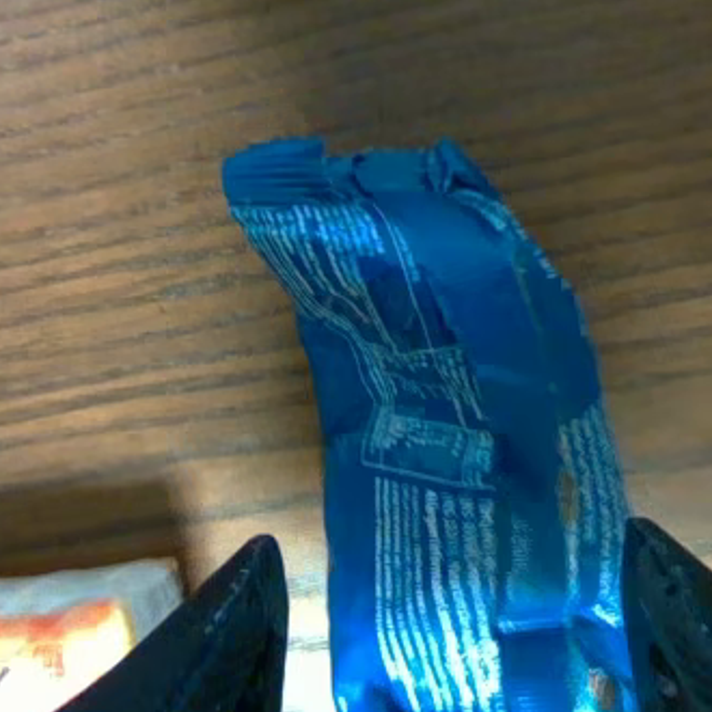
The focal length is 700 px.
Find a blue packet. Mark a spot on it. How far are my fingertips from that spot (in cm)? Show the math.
Where the fingertips would meet: at (434, 593), depth ≈ 9.5 cm
Blue packet: at (477, 508), depth ≈ 10.6 cm
Forward = object depth − fingertip depth = 10.6 − 9.5 = 1.1 cm
Right of the fingertips ≈ 0.7 cm
Down from the fingertips ≈ -0.9 cm
Total distance = √(forward² + right² + down²) = √(1.1² + 0.7² + (-0.9)²) = 1.6 cm
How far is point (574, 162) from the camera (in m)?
0.141
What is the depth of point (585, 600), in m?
0.108
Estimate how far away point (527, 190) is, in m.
0.141
